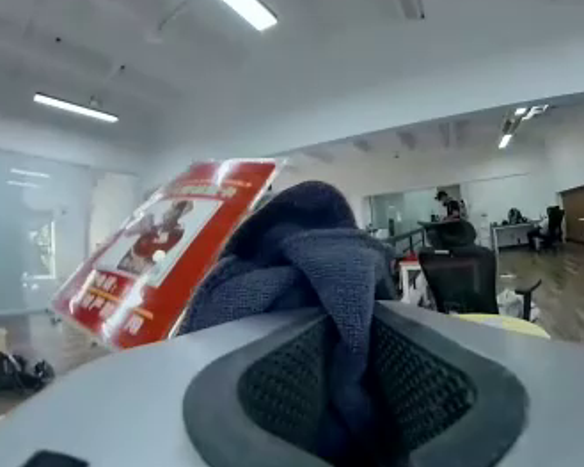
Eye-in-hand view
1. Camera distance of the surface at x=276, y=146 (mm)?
approx. 3374 mm
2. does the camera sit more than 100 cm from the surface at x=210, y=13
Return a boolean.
true
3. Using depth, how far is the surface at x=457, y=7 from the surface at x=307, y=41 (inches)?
approx. 75.7 in
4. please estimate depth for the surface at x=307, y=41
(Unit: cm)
approx. 291.9 cm
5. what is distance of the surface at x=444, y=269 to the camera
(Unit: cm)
approx. 129.5 cm
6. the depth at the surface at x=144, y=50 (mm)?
approx. 3063 mm
